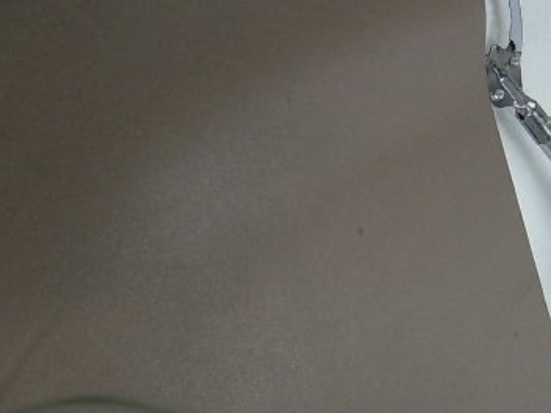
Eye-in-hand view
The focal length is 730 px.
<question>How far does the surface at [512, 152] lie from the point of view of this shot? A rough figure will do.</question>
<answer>55 centimetres</answer>
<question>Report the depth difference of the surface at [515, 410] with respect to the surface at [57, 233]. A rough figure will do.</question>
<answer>14 centimetres</answer>
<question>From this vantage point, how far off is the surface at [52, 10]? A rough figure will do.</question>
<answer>21 centimetres</answer>
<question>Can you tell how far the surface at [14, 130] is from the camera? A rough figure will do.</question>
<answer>20 centimetres</answer>
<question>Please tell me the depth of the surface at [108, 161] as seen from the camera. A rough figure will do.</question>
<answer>22 centimetres</answer>
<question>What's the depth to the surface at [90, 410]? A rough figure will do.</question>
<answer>21 centimetres</answer>
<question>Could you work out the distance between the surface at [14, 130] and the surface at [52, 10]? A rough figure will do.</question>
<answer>4 centimetres</answer>
